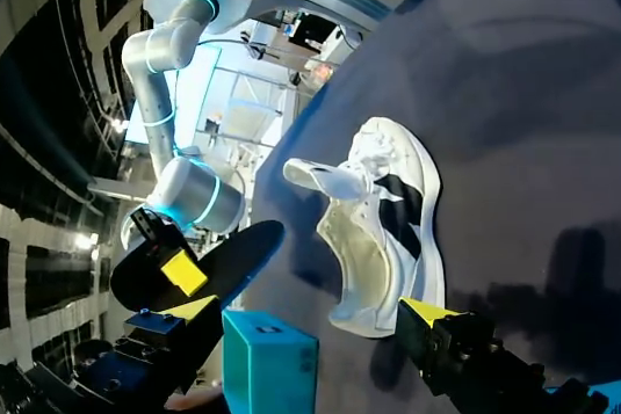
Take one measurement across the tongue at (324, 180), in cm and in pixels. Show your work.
True size ≈ 8.8 cm
Edge pixels: (284, 170), (365, 190)
Size in the image = √((365 − 284)² + (190 − 170)²) = 83 px
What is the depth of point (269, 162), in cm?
99.8
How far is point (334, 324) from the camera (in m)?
0.214
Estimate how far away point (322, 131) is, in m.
0.587
